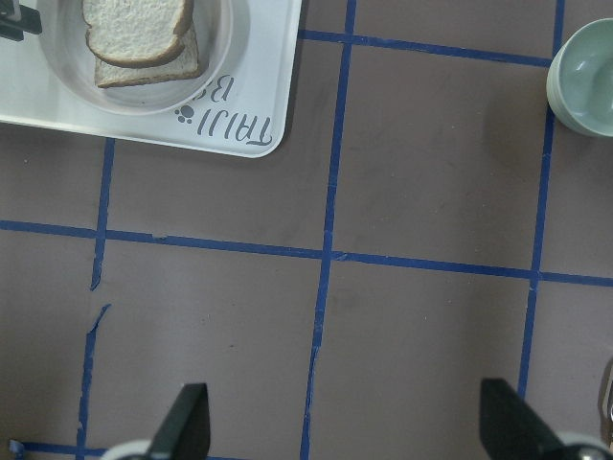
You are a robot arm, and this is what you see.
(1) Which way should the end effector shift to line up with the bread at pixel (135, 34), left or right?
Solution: left
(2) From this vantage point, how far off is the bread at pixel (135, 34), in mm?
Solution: 438
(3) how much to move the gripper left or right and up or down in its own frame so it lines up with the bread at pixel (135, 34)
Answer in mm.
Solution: left 183 and up 219
